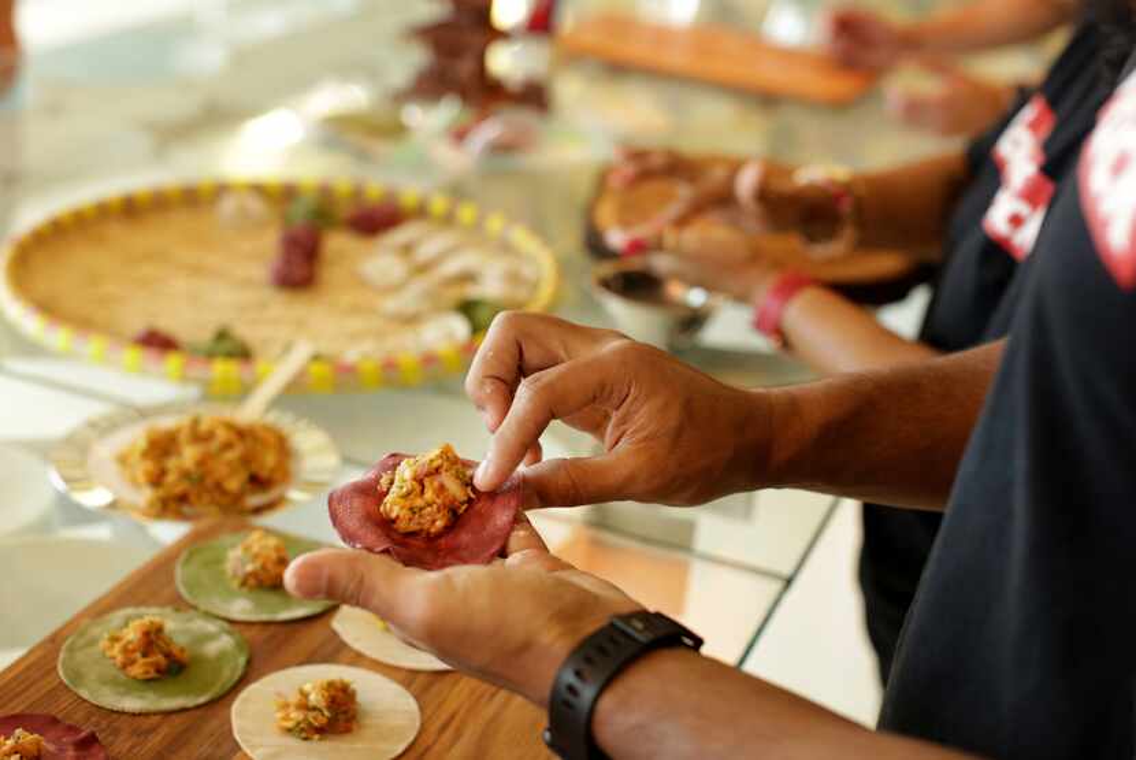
**Question:** Length of the plate of filling at pixel (192,462)?
**Answer:** The length of the plate of filling at pixel (192,462) is about 15.8 cm.

**Question:** Length of the green dough wrapper at pixel (163,692)?
**Answer:** The length of the green dough wrapper at pixel (163,692) is about 9.0 cm.

**Question:** How far from the camera would you say the plate of filling at pixel (192,462) is?
**Answer:** The plate of filling at pixel (192,462) appears at a camera distance of 102.0 cm.

**Question:** Need depth of the green dough wrapper at pixel (163,692) from the camera.
**Answer:** In camera coordinates, the green dough wrapper at pixel (163,692) has a depth of 88.8 cm.

**Question:** I want to know how far the black t-shirt at pixel (980,286) is from the camera.
**Answer:** The range from the camera to the black t-shirt at pixel (980,286) is 118.7 cm.

